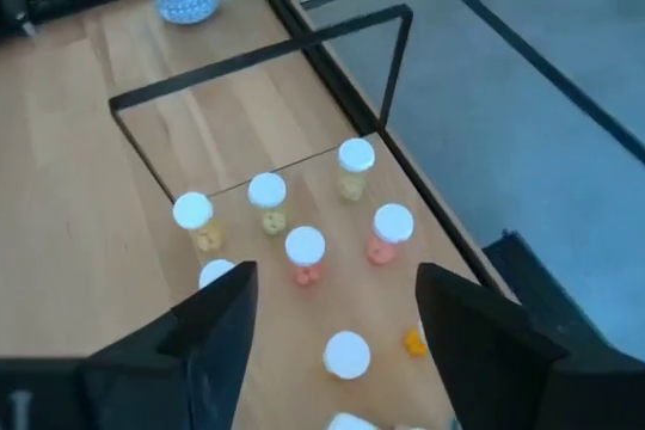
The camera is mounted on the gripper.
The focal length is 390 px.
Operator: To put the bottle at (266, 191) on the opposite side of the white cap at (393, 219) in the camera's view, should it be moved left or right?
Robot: right
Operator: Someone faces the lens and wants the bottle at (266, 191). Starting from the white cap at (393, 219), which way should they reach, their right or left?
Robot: right
